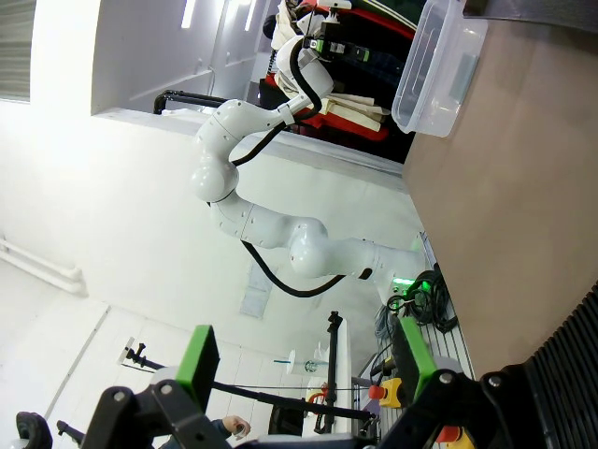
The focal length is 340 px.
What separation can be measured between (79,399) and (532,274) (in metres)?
2.962

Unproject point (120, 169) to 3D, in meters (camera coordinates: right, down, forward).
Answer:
(-1.247, -0.435, 2.067)

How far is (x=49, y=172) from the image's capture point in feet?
6.954

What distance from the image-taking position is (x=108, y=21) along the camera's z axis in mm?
1623

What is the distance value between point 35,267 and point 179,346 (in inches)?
68.00

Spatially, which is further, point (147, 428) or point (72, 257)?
point (72, 257)

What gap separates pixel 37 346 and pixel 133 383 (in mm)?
991

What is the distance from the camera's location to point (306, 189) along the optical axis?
80.05 inches

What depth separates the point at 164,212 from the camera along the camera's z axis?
87.54 inches

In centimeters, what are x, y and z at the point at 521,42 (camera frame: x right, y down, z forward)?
(37.5, -32.3, 41.6)

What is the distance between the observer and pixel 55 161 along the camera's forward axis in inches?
81.27

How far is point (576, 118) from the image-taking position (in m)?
0.292

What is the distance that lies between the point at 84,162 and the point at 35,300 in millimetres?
1663

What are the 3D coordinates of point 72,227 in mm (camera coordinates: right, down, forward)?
(-1937, -43, 2399)

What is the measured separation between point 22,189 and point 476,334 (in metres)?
3.289

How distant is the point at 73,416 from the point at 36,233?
1.692m

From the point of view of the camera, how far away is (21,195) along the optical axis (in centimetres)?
225.5

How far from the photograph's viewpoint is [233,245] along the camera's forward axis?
230.8 centimetres

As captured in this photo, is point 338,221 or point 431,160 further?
point 338,221

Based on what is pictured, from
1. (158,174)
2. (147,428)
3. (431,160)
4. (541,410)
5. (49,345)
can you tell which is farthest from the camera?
(49,345)

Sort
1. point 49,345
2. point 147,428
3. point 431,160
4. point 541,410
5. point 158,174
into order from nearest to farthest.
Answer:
point 147,428 → point 541,410 → point 431,160 → point 158,174 → point 49,345

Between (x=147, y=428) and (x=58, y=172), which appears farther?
(x=58, y=172)

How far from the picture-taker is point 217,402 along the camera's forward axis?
242.0 centimetres
